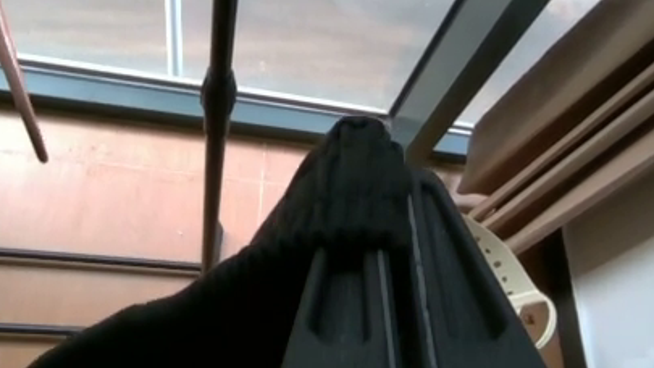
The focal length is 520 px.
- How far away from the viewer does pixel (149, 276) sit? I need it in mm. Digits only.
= 1152
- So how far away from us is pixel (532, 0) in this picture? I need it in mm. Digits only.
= 889
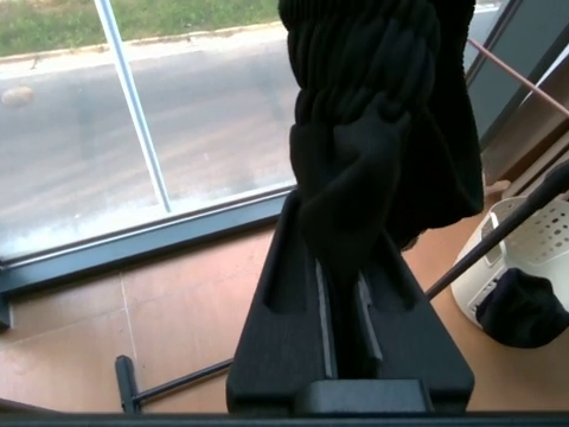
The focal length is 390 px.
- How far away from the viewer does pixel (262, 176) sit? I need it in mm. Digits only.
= 1340
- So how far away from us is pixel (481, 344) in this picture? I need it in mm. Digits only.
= 1175
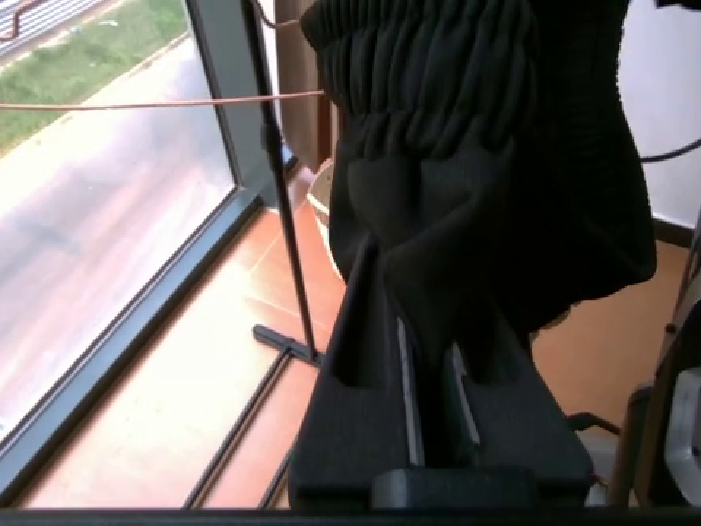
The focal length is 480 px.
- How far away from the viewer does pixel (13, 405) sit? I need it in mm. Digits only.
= 1269
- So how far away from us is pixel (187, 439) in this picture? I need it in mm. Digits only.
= 1247
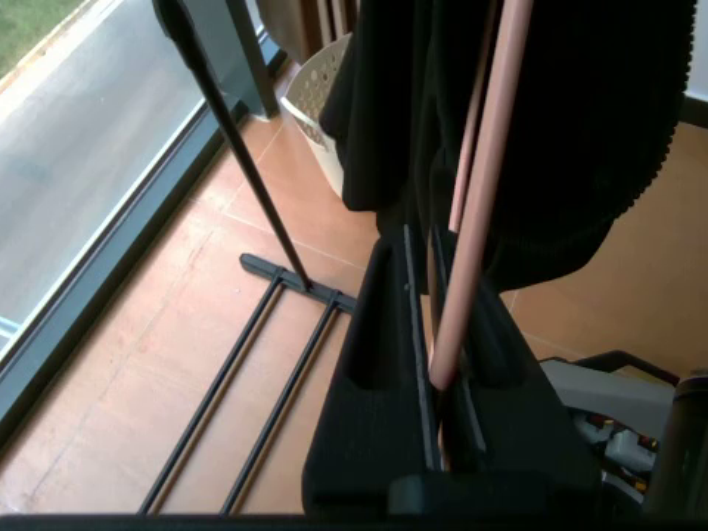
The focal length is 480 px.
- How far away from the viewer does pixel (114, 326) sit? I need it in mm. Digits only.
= 1252
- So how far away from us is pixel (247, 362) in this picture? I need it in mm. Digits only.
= 1175
